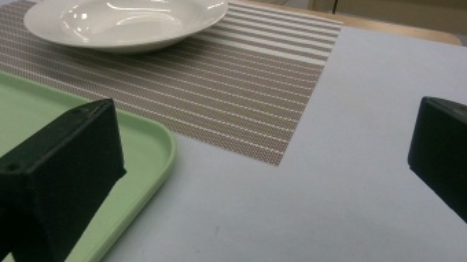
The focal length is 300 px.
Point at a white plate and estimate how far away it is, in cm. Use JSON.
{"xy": [132, 15], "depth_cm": 38.4}
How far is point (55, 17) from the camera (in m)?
0.323
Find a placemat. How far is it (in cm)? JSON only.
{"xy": [223, 85], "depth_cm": 27.5}
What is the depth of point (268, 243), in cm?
15.7
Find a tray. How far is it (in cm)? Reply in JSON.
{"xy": [7, 104], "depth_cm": 23.7}
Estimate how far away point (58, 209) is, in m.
0.064
